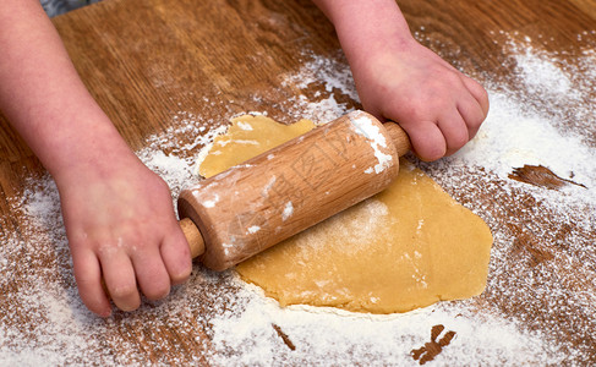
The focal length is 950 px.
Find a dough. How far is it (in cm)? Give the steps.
Location: (366, 239)
Edges: (200, 170), (484, 280)
Size in the image = sqrt((484 - 200)^2 + (280 - 170)^2) = 305 px
Actual size: about 18.8 cm
Depth = focal length * actual size / size in the image = 950 * 18.8 / 305 = 58.6 cm
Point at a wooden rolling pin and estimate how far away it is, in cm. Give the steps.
Location: (290, 187)
Edges: (187, 239), (405, 133)
Size in the image = sqrt((405 - 187)^2 + (239 - 133)^2) = 242 px
Actual size: about 14.3 cm
Depth = focal length * actual size / size in the image = 950 * 14.3 / 242 = 56.1 cm
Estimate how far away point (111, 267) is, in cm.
52.8
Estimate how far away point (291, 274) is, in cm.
57.5
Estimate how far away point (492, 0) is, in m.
0.772
